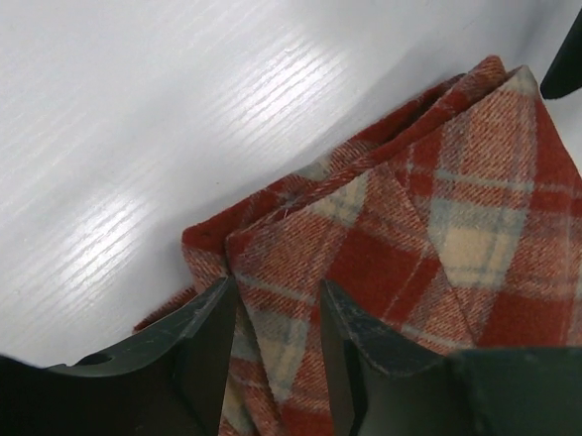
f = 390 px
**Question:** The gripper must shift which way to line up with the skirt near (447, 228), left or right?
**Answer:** right

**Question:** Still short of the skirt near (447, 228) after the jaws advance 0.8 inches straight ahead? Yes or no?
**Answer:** Yes.

